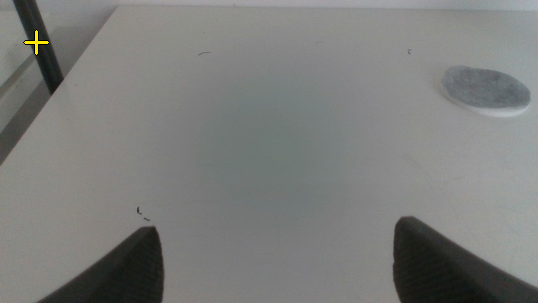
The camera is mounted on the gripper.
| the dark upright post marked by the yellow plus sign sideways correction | 234 mm to the left |
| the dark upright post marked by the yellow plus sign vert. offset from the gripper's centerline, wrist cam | 38 mm up |
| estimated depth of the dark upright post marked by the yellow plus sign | 379 mm |
